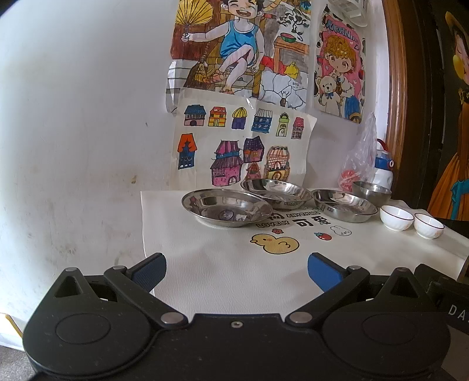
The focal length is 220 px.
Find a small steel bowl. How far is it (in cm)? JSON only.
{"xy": [227, 208], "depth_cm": 41.3}
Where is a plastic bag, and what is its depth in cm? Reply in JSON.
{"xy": [359, 167], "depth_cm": 59.4}
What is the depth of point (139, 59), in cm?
35.5
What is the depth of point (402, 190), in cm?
67.3
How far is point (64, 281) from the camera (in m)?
0.068
